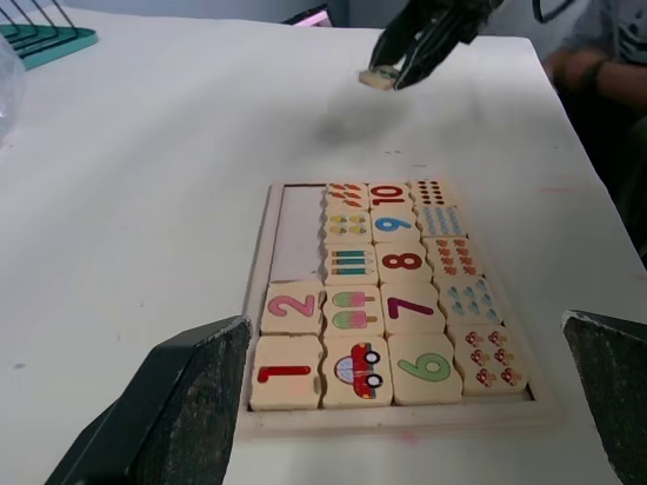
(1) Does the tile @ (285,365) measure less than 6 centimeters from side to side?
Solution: yes
